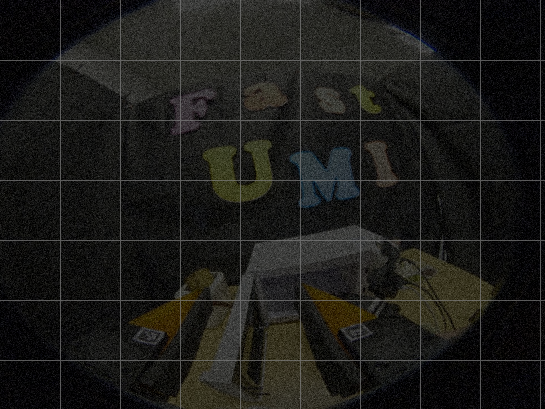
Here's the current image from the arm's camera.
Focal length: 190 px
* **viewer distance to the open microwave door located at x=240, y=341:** 0.196 metres
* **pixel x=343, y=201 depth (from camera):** 0.916 metres
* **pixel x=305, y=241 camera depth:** 0.654 metres
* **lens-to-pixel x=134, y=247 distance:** 0.706 metres
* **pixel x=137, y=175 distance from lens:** 0.755 metres
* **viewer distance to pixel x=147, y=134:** 0.817 metres
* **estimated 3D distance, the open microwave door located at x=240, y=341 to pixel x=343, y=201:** 0.869 metres
